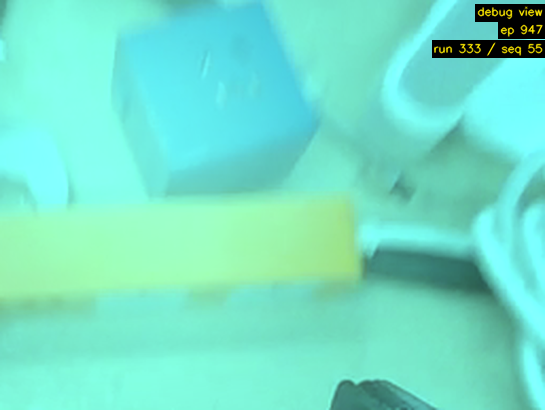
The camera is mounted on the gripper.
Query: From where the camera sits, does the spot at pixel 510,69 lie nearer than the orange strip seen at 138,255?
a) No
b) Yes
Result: a) No
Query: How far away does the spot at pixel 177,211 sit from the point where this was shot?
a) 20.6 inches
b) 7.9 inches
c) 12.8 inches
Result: c) 12.8 inches
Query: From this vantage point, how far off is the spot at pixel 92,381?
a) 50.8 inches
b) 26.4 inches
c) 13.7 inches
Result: c) 13.7 inches
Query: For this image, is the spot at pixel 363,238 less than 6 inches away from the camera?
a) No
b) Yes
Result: a) No
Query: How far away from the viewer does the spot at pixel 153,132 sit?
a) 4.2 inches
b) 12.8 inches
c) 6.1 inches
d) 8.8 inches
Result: b) 12.8 inches
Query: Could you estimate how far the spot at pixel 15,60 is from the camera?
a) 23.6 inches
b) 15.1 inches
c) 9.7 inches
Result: b) 15.1 inches
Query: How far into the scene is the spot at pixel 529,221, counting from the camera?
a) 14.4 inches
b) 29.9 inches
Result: a) 14.4 inches
